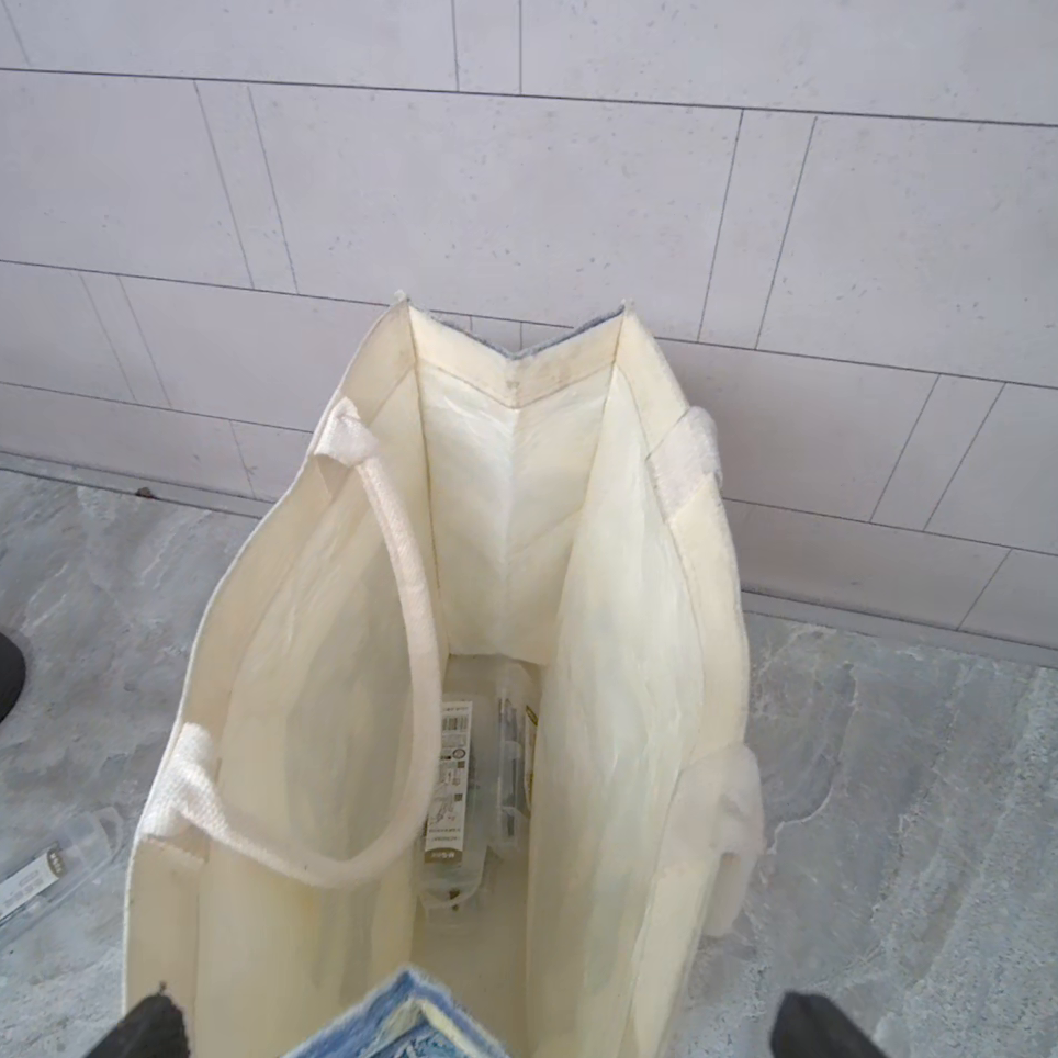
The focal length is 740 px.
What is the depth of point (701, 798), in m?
0.237
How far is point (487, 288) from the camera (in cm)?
50.8
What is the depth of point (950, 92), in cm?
36.7
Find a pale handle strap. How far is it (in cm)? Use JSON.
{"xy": [187, 797], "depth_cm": 22.9}
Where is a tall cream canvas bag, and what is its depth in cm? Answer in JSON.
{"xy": [502, 514], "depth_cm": 42.7}
